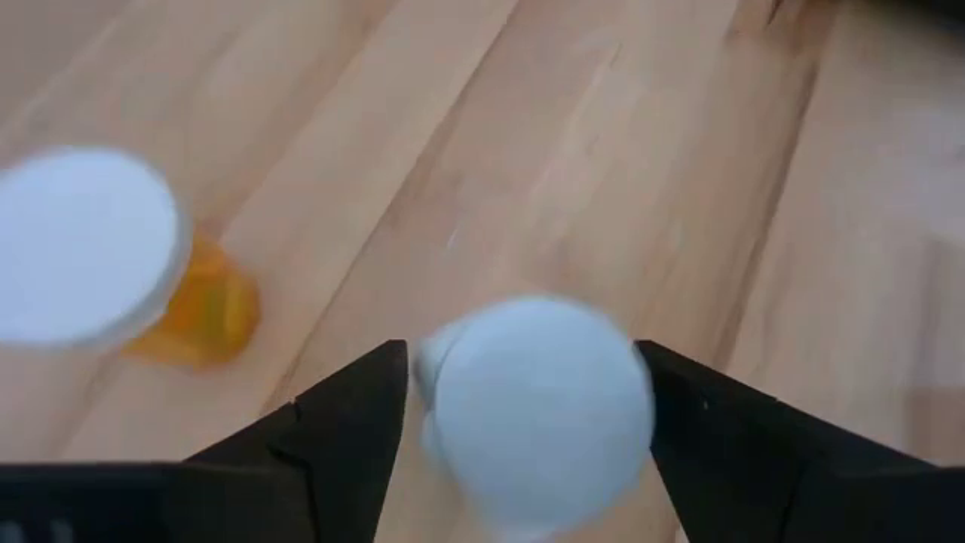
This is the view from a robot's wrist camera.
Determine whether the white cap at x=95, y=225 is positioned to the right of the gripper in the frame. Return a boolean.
False
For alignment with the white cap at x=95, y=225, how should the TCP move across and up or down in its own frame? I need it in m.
Left: 0.097 meters, up: 0.027 meters.
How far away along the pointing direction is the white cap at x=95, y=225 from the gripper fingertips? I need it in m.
0.010 meters.
